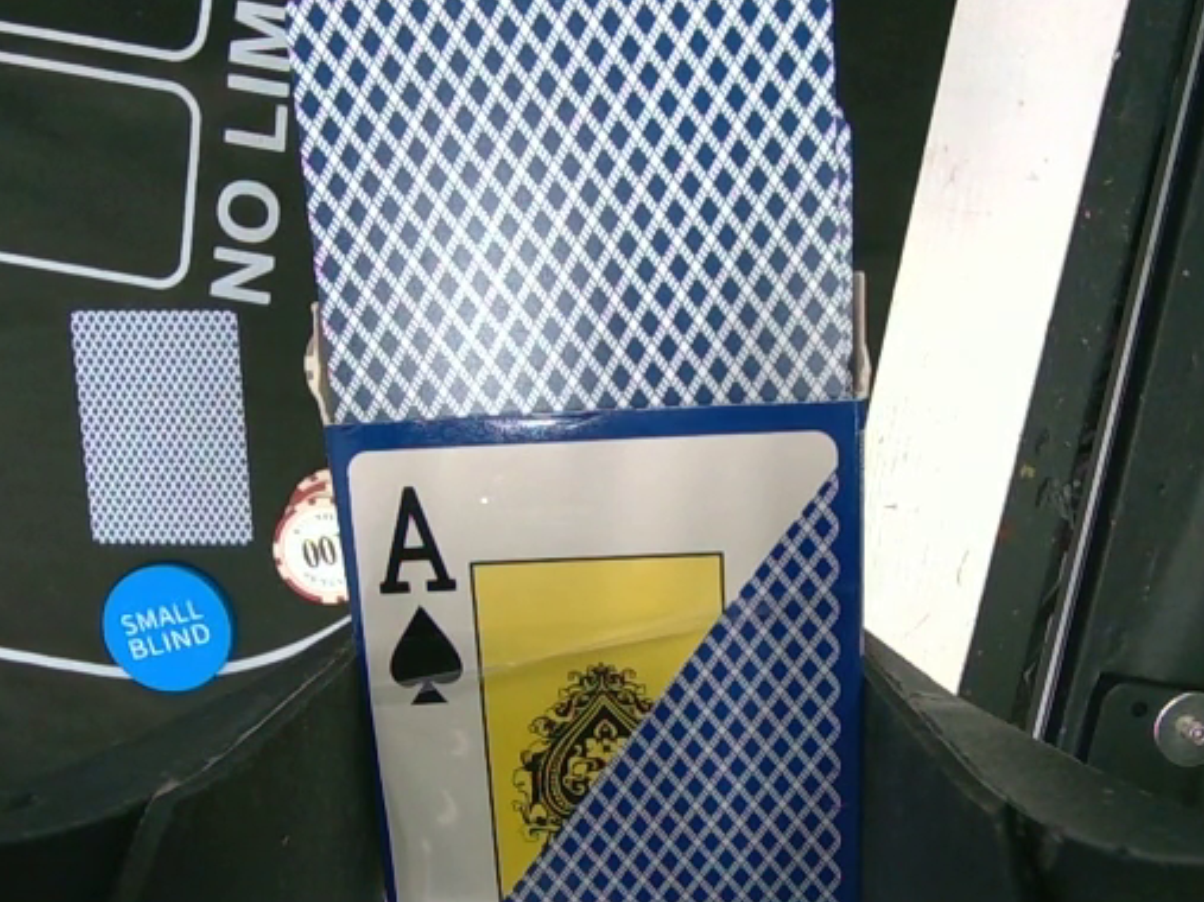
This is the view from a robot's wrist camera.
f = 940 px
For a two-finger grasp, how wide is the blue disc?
0.052 m.
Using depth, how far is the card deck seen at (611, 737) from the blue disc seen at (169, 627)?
0.302 m.
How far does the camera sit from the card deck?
0.119 m.
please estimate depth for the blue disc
0.360 m.
